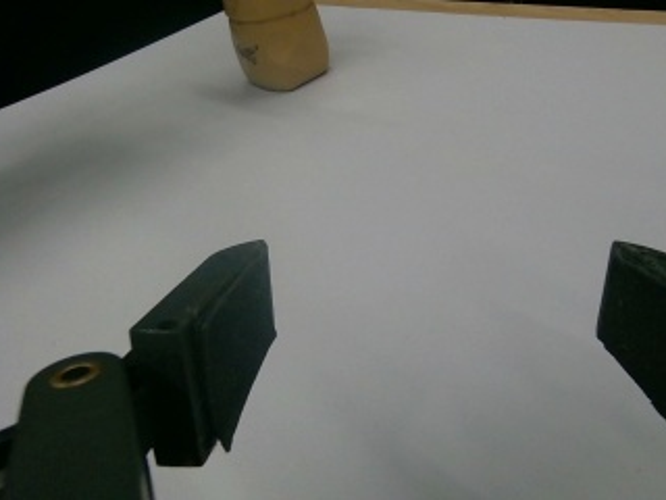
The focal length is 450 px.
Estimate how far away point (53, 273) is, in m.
0.25
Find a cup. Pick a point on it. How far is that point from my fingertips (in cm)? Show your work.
Where the fingertips would meet: pixel (432, 276), depth ≈ 11.2 cm
Cup: pixel (273, 42), depth ≈ 35.6 cm
Forward = object depth − fingertip depth = 35.6 − 11.2 = 24.4 cm
Right of the fingertips ≈ -10.6 cm
Down from the fingertips ≈ -17.0 cm
Total distance = √(forward² + right² + down²) = √(24.4² + (-10.6)² + (-17.0)²) = 31.6 cm
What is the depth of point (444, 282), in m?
0.20
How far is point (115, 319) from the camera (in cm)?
21.5
